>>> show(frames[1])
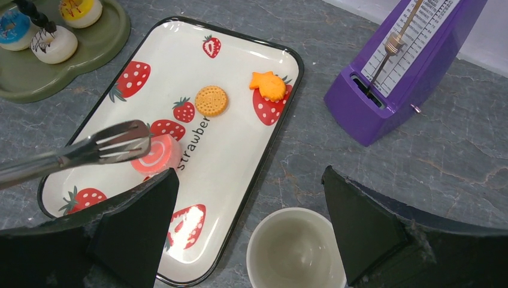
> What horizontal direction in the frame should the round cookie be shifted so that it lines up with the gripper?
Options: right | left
right
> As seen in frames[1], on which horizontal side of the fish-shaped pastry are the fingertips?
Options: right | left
left
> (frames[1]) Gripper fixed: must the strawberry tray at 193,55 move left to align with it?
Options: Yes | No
No
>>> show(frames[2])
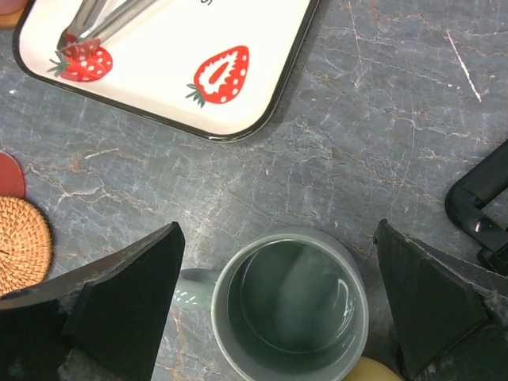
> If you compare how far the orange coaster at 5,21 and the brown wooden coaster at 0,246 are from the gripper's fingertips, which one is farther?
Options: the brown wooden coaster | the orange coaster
the orange coaster
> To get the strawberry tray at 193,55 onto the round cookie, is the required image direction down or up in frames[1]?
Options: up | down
down
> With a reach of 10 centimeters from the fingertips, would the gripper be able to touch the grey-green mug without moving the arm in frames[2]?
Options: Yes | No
No
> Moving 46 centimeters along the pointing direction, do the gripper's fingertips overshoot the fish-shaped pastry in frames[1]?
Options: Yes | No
Yes
